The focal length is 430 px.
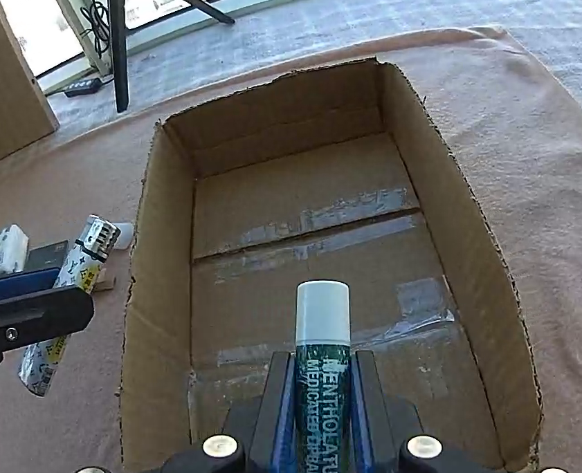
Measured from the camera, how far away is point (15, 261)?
32.6 cm

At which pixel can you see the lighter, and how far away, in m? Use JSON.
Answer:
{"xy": [77, 279], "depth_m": 0.159}

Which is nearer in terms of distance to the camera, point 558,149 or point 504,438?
point 504,438

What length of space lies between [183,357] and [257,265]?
7.4 cm

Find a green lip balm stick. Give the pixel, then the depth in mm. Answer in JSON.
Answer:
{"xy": [322, 397], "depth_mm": 107}

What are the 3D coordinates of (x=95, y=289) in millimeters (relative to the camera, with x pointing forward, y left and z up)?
(294, 146, -38)

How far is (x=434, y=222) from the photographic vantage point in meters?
0.24

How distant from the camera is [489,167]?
271 millimetres

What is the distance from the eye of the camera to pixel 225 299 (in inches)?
10.18

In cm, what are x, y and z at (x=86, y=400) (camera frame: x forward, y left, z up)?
(24.5, 13.7, -10.6)

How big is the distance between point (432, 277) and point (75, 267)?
0.602ft

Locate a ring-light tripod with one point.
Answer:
(118, 3)

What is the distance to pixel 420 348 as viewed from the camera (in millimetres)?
206

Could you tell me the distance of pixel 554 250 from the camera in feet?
0.73

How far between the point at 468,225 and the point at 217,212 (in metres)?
0.18

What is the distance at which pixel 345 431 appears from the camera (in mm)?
105

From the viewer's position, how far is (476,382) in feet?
0.61

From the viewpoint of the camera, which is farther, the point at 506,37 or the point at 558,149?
the point at 506,37

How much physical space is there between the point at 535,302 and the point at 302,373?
164 millimetres
